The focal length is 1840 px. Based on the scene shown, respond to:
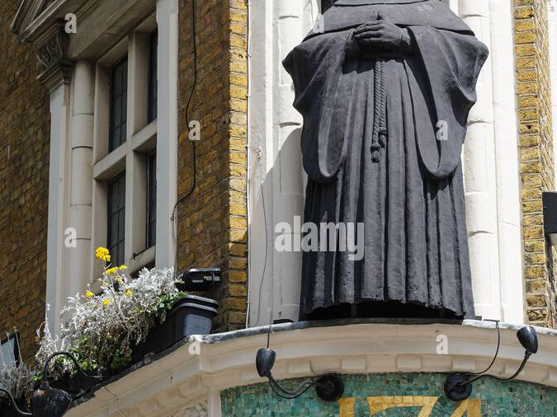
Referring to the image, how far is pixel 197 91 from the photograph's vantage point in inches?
618

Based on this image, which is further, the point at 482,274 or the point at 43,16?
the point at 43,16

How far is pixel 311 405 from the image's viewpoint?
45.4 ft

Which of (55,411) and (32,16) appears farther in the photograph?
(32,16)

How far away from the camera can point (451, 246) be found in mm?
13919

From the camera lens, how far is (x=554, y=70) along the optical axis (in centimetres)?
1654

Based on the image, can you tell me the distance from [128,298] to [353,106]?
244 centimetres

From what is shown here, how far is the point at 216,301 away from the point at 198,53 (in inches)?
93.8

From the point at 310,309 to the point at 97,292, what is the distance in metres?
3.20

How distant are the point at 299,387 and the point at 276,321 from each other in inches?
27.0

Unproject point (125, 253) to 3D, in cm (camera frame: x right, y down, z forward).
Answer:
(-138, 40, 1658)

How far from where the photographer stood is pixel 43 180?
17.9m

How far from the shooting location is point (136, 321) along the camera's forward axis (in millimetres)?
14849

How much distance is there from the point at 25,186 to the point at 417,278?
5845 millimetres

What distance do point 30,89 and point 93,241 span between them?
87.7 inches

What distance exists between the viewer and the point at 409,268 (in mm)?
13693

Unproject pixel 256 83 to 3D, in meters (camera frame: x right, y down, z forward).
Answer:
(-0.18, -1.03, 15.30)

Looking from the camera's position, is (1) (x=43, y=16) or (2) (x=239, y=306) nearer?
(2) (x=239, y=306)

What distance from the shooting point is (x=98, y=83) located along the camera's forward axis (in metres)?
17.7

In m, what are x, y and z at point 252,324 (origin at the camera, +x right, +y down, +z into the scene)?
(-0.20, 0.91, 14.42)

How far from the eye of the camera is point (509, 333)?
45.3 feet
